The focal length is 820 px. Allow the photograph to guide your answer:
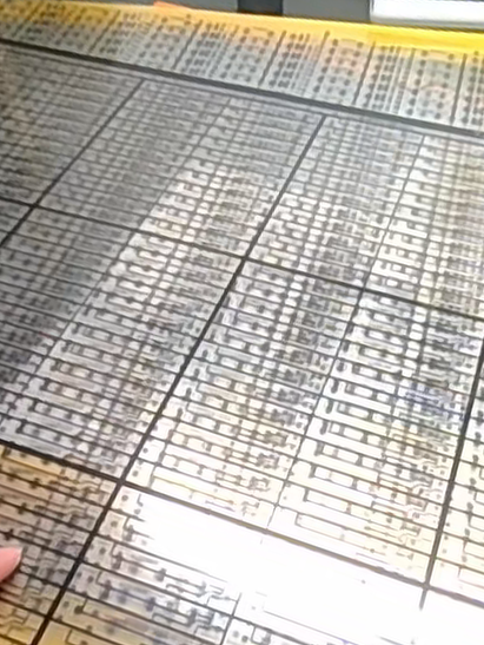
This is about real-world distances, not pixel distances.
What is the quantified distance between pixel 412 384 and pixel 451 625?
106 millimetres

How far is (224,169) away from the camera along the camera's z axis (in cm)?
46.3

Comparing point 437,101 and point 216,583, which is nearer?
point 216,583

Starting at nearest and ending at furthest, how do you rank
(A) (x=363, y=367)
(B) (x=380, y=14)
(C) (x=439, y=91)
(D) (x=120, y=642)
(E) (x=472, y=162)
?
(D) (x=120, y=642) < (A) (x=363, y=367) < (E) (x=472, y=162) < (C) (x=439, y=91) < (B) (x=380, y=14)

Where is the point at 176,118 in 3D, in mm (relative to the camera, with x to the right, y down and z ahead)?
(-40, -124, 497)

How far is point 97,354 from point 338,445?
11.6 cm

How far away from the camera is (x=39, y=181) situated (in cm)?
46.2

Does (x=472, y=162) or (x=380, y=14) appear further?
(x=380, y=14)

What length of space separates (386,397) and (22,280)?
0.19 m

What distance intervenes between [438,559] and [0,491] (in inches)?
6.73

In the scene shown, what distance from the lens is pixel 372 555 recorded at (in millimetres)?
304

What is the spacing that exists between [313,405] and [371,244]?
106mm

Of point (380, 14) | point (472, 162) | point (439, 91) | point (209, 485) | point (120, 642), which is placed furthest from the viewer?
point (380, 14)

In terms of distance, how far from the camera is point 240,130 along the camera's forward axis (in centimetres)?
48.9

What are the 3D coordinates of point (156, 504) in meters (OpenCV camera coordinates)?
(-0.033, 0.070, 0.322)

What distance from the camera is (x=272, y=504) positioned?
1.048 feet

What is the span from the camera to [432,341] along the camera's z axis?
14.72 inches

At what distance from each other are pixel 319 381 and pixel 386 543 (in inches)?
3.14

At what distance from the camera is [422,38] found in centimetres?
55.5

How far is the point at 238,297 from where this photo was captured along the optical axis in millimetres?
394

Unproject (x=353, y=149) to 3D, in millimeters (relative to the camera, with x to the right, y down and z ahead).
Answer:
(65, -101, 474)

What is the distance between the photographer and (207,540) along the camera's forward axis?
309 mm

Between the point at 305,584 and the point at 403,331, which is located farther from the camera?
the point at 403,331
